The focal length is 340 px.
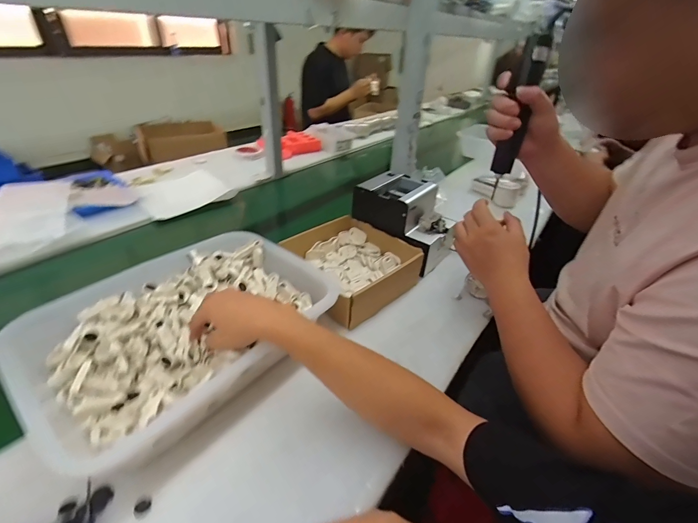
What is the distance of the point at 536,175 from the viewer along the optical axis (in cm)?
58.4

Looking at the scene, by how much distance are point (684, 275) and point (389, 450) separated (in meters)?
0.343

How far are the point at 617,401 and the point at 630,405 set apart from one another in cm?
1.0

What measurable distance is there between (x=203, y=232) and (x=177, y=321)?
70.9cm

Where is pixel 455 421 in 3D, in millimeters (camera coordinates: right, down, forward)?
(104, 156, 328)

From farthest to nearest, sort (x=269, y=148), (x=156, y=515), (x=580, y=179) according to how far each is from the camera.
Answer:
(x=269, y=148), (x=580, y=179), (x=156, y=515)

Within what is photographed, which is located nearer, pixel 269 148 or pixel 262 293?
pixel 262 293

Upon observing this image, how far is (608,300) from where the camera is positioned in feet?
1.221

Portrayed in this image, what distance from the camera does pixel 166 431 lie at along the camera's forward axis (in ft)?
1.166

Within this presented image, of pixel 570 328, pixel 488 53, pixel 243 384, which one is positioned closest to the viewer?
pixel 243 384

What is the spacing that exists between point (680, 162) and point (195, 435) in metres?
0.634

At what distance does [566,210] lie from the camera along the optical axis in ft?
2.067

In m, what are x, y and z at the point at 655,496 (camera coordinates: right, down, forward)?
(0.272, 0.209, 0.299)

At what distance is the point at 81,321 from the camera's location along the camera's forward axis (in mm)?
439

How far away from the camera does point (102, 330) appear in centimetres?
42.9

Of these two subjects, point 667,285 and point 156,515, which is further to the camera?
point 156,515

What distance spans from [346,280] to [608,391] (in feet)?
1.312

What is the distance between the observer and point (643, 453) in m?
0.296

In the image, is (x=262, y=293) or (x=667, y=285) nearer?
(x=667, y=285)

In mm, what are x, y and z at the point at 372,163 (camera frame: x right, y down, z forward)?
(98, -401, 1383)

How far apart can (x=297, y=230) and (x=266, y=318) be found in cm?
87.9

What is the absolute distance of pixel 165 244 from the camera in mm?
1082

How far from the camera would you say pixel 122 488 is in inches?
13.34
